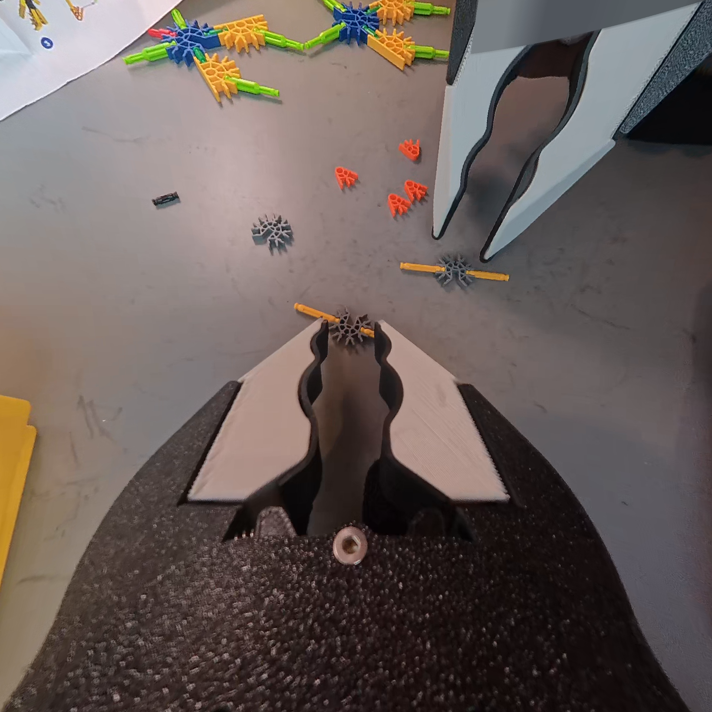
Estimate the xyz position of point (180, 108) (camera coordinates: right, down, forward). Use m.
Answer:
(-0.117, -0.165, 0.200)

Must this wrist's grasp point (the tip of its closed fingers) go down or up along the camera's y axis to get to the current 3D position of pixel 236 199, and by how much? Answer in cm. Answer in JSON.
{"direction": "up", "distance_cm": 8.1}

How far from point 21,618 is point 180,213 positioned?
0.659 ft

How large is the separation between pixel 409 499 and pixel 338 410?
82 millimetres

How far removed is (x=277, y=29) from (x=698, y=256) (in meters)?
0.333

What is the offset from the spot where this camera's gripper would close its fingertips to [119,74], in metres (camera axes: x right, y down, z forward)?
(-0.162, -0.179, 0.052)

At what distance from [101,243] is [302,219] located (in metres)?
0.114

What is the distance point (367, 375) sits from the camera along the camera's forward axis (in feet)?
0.514

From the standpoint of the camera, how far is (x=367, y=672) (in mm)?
39

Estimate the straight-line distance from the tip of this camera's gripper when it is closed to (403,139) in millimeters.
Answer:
145

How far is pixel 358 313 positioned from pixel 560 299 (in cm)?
11.9

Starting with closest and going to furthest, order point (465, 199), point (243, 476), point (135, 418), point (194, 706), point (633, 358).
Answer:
1. point (194, 706)
2. point (243, 476)
3. point (135, 418)
4. point (633, 358)
5. point (465, 199)

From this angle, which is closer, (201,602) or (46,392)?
(201,602)

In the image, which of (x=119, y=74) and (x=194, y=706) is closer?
(x=194, y=706)

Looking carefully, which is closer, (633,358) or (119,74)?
(633,358)

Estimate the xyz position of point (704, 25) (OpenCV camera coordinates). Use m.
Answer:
(0.117, -0.110, 0.100)

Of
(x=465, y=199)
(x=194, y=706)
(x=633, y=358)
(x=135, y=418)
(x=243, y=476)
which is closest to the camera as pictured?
(x=194, y=706)

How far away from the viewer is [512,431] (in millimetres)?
79

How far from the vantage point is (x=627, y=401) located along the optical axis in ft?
0.523

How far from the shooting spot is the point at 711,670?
0.127 metres

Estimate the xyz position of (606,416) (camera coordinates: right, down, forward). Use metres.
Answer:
(0.131, 0.032, 0.157)

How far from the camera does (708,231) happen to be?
0.194 meters

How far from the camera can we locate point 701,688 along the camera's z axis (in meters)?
0.125

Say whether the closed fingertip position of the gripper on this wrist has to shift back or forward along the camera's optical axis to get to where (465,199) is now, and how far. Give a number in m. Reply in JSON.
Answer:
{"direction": "forward", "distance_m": 0.039}

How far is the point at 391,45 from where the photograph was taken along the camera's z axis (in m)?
0.221

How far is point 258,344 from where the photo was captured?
0.519ft

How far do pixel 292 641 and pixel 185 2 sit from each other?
382 millimetres
